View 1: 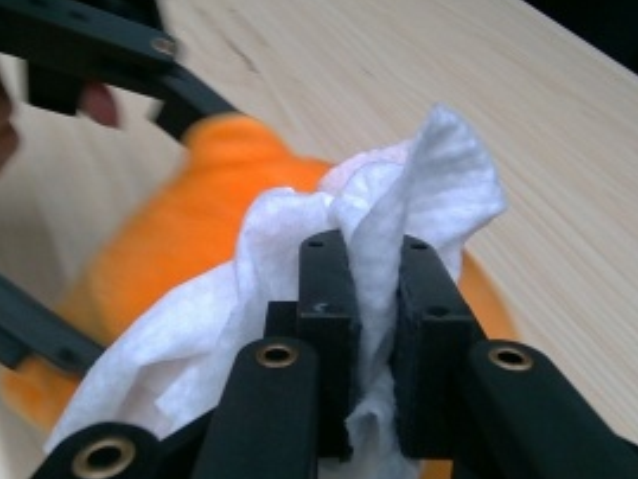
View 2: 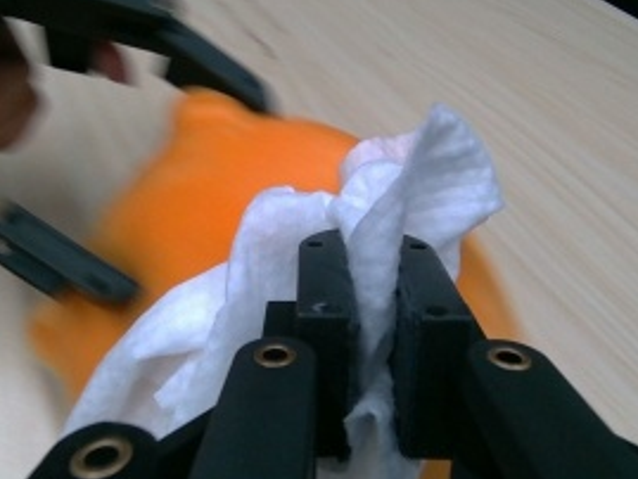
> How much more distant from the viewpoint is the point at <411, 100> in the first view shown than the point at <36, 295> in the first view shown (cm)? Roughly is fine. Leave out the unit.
15
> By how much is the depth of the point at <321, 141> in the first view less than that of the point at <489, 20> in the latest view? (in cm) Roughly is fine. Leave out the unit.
12
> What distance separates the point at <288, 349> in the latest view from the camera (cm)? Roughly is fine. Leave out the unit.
7
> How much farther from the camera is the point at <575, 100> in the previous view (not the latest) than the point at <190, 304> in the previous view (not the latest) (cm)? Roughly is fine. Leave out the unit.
31
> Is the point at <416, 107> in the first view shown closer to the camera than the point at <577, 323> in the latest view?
No
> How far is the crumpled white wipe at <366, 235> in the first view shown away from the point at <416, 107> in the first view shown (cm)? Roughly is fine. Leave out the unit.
29
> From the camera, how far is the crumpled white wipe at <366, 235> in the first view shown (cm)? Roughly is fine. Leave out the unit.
9
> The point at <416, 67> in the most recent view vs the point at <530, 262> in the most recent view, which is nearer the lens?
point at <530, 262> in the most recent view
